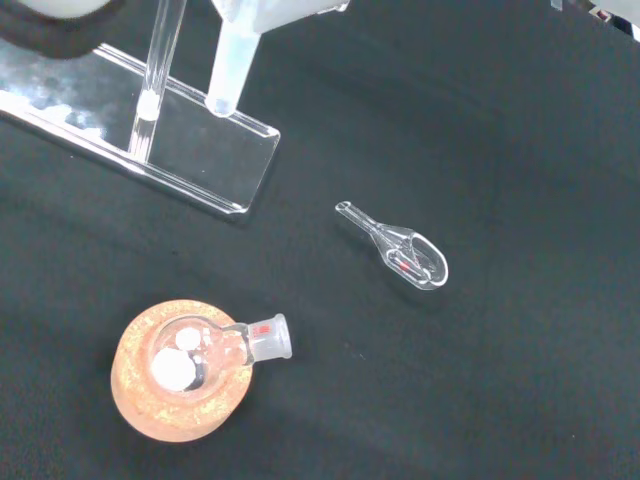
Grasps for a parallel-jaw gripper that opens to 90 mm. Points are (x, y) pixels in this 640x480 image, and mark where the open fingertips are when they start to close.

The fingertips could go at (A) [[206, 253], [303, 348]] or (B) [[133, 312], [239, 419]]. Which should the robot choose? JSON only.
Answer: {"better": "B", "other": "slips"}

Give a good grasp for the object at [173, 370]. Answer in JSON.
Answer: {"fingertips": [[142, 303], [242, 409]]}

